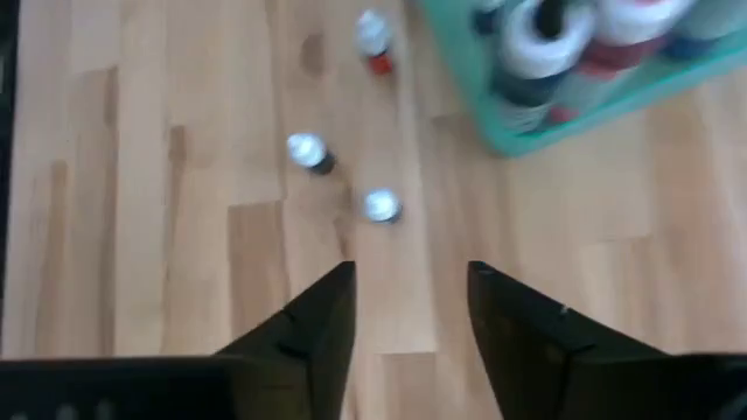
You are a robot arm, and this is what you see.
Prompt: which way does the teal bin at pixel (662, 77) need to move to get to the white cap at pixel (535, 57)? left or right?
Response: left

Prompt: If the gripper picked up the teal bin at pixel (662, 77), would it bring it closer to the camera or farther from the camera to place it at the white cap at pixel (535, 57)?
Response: closer

